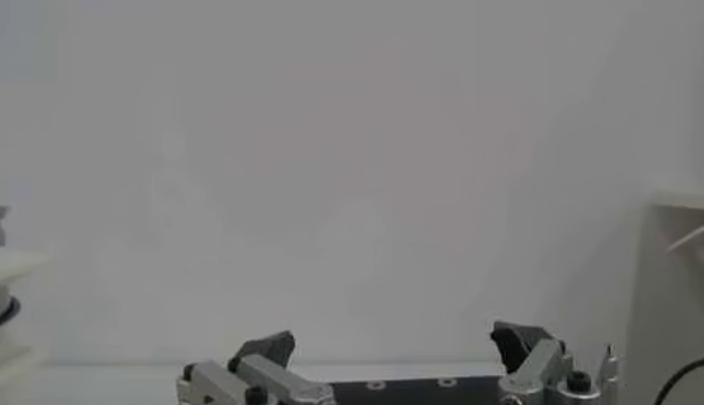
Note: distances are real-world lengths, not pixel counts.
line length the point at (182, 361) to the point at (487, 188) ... 460 millimetres.
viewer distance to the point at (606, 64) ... 603 millimetres.
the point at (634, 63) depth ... 602 millimetres.
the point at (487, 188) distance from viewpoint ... 620 millimetres.
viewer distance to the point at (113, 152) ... 629 millimetres.
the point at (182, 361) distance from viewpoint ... 651 millimetres.
